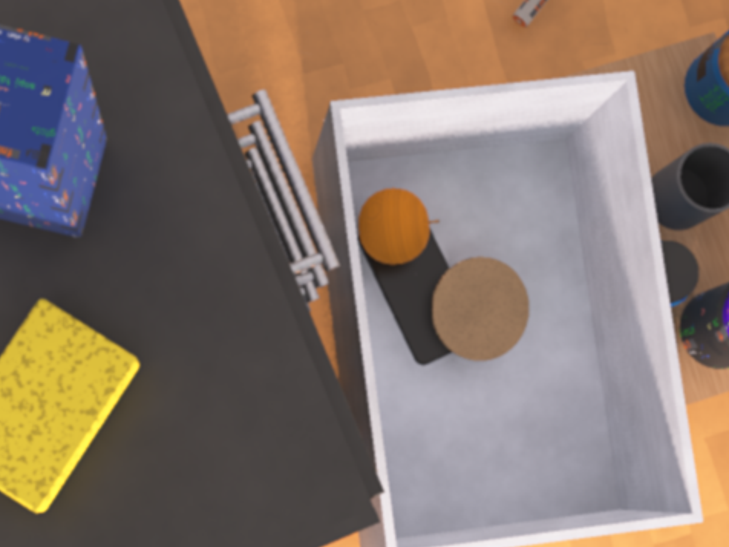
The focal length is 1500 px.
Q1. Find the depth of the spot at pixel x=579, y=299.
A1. around 1.46 m

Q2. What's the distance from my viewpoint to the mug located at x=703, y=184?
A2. around 1.49 m

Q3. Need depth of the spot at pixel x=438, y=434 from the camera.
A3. around 1.43 m

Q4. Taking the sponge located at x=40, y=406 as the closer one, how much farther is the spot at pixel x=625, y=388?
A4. around 0.47 m

